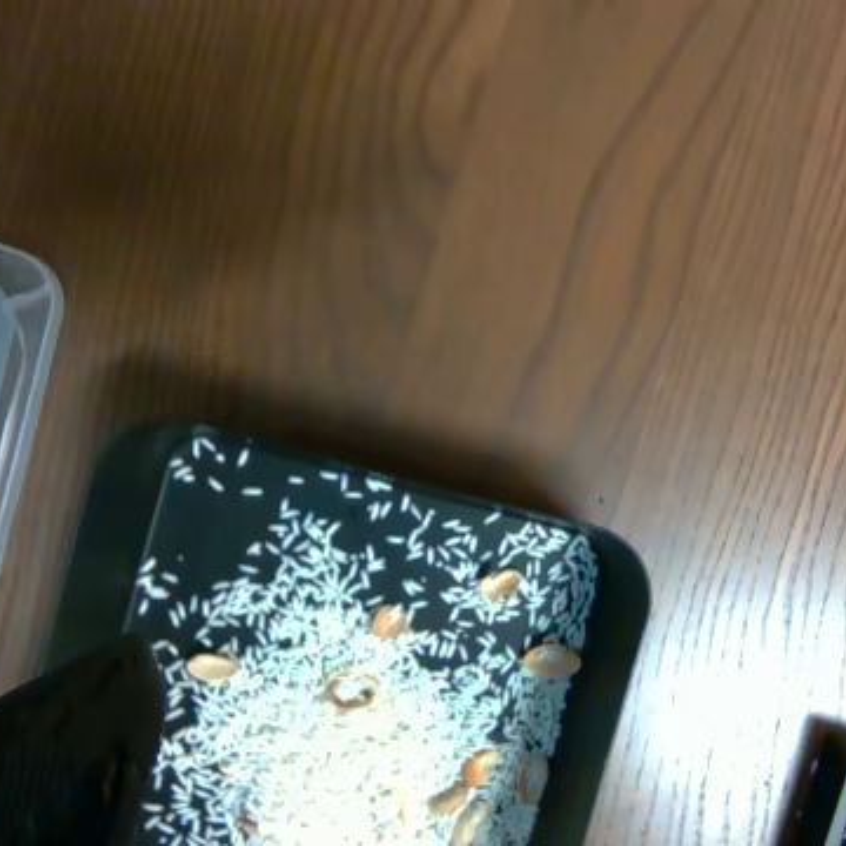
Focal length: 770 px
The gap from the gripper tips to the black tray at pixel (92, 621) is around 24.1 centimeters.
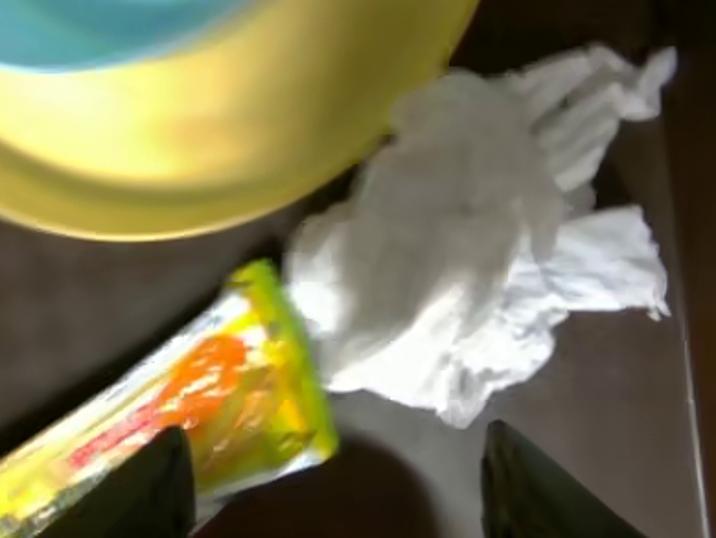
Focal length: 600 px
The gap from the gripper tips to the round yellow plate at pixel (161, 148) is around 10.6 centimeters.
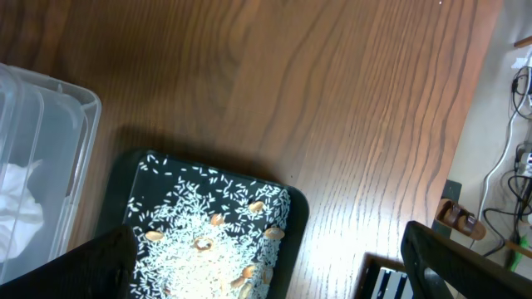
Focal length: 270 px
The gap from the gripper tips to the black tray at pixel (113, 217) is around 24.2 centimeters.
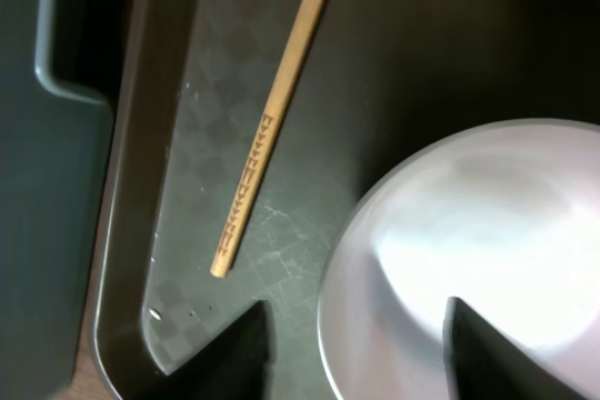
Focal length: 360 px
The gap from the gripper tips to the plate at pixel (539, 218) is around 8.5 centimeters.
